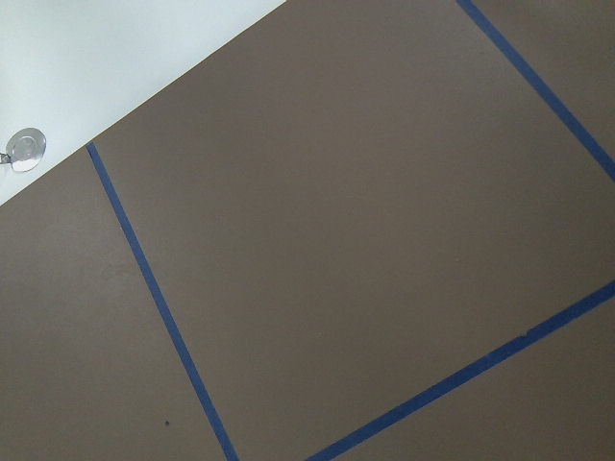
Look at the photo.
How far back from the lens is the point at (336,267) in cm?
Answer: 40.2 centimeters.
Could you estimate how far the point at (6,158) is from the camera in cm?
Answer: 50.7 centimeters.
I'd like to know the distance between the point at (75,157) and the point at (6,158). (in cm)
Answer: 9.1 centimeters.
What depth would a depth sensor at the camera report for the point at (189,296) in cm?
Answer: 42.9 centimeters.
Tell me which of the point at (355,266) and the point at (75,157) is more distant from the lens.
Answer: The point at (75,157).
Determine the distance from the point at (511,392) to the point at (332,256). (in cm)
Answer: 18.2 centimeters.
